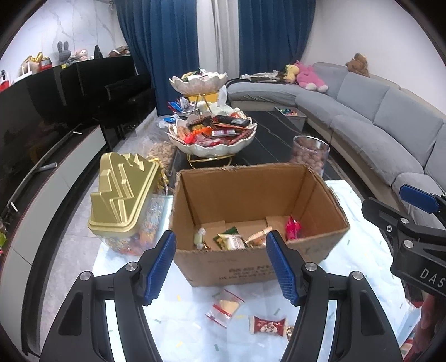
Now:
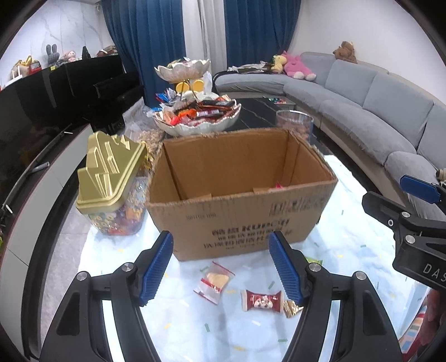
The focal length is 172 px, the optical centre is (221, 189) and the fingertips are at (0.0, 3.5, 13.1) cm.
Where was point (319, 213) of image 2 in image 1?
[328, 252]
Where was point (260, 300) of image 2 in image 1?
[266, 326]
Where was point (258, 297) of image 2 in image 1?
[265, 323]
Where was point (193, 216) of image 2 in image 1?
[209, 251]
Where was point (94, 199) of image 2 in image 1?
[107, 223]
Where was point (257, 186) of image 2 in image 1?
[270, 215]
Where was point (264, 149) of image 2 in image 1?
[280, 183]
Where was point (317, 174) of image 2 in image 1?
[331, 216]
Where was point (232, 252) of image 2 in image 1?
[243, 281]
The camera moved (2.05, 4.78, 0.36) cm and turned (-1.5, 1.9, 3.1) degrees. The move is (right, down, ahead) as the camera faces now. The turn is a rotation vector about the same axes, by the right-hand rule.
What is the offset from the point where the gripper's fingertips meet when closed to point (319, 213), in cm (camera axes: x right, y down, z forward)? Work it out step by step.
Match in image 1: (328, 252)
Lens distortion: too large to triangulate
Estimated depth: about 21.6 cm
Right of the camera: about 14.1 cm
Down from the camera: about 3.5 cm
From the fingertips = (right, down, depth) - fingertips = (14.1, 3.5, 21.6) - (0.0, 3.5, 13.1) = (14.1, 0.0, 8.5) cm
Between the fingers? no
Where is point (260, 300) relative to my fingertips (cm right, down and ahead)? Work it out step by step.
Match in image 1: (266, 326)
Lens distortion: too large to triangulate
Estimated depth: about 20.3 cm
Right of the camera: about 5.6 cm
Down from the camera: about 15.9 cm
From the fingertips = (right, down, depth) - fingertips = (5.6, 15.9, 20.3) - (0.0, 3.5, 13.1) = (5.6, 12.4, 7.2) cm
Between the fingers? no
